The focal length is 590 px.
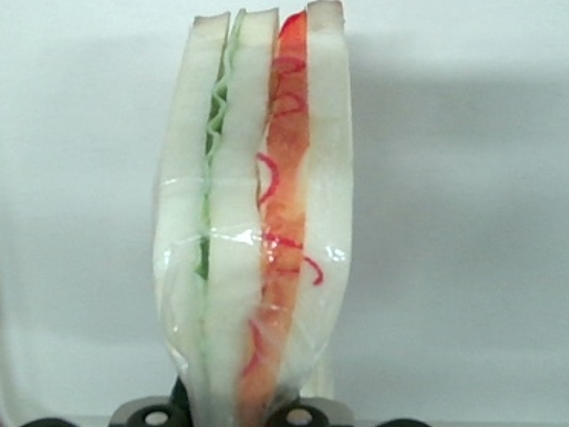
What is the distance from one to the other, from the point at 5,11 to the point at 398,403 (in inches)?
10.83

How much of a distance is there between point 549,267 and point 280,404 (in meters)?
0.212

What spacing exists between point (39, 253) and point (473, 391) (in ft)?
0.782

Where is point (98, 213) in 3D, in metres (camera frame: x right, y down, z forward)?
(-0.091, 0.000, 0.292)

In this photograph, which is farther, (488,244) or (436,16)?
(488,244)

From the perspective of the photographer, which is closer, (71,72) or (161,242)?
(161,242)

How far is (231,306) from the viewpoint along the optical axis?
12.5cm

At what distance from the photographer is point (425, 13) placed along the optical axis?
0.820 feet

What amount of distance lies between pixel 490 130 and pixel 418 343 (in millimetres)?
117

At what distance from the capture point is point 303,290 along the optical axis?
0.127 meters

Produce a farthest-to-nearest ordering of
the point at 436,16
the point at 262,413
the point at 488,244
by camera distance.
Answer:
the point at 488,244 > the point at 436,16 > the point at 262,413

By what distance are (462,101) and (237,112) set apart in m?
0.151

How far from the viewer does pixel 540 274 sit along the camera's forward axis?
0.294 metres

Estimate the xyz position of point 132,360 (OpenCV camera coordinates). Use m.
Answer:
(-0.081, 0.078, 0.323)

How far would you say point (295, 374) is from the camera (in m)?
0.127

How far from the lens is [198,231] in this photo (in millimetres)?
130

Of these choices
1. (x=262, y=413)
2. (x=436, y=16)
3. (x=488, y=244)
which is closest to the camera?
(x=262, y=413)

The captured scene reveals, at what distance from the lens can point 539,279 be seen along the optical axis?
0.295 metres

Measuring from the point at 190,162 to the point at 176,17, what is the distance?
14.0 centimetres

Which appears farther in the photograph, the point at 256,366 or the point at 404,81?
the point at 404,81

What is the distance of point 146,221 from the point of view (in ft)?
0.959

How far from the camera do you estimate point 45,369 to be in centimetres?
32.8

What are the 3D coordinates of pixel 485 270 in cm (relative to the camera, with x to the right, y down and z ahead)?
(10.0, 2.8, 29.4)
